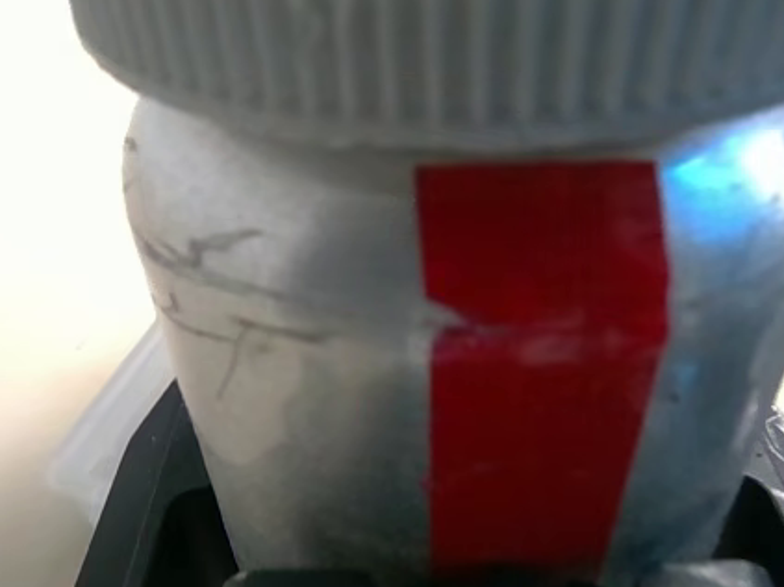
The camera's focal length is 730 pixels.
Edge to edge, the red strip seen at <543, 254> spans 1.7 cm.
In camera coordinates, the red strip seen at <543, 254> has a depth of 5.1 cm.
